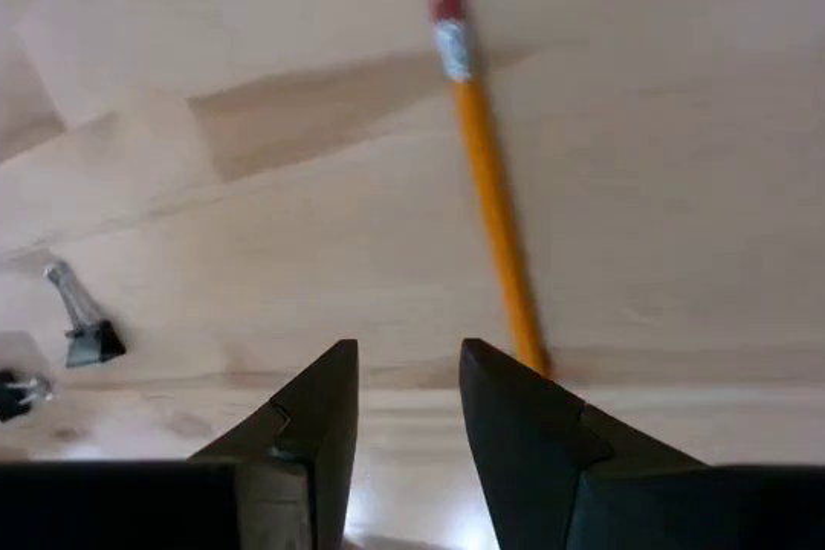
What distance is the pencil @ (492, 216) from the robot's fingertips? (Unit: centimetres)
About 6.0cm.

